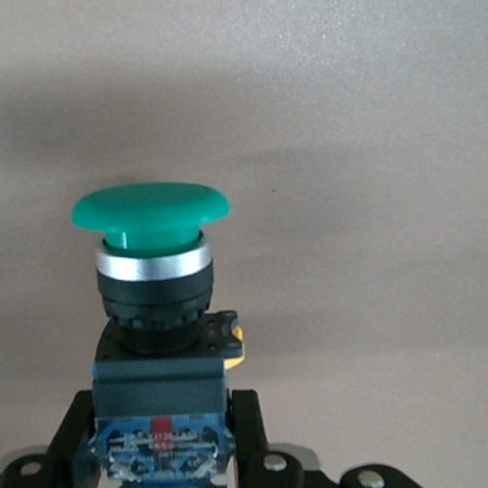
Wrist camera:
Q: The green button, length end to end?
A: 3.7 centimetres.
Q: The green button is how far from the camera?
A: 13.1 centimetres.
